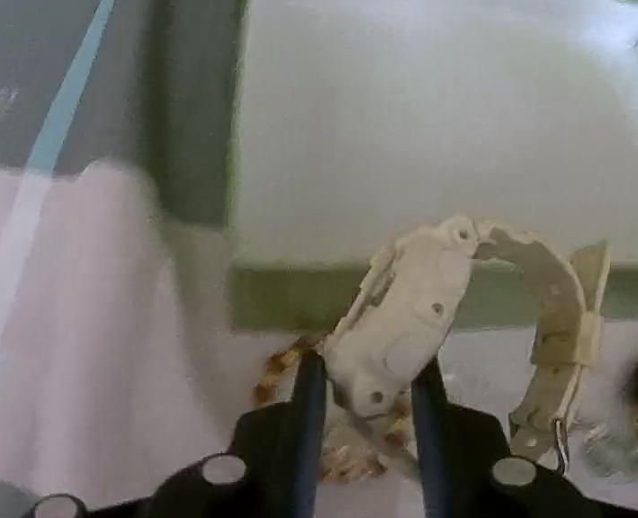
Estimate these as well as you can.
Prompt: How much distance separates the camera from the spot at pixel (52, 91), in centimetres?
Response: 25 centimetres.

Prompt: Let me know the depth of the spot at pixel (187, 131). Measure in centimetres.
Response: About 25 centimetres from the camera.

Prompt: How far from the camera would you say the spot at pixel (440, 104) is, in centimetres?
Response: Approximately 28 centimetres.

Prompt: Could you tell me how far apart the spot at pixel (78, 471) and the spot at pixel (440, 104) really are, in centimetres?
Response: Straight line: 24 centimetres.

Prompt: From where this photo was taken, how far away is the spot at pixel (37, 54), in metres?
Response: It's roughly 0.25 metres from the lens.

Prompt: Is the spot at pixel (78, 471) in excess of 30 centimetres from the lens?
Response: no

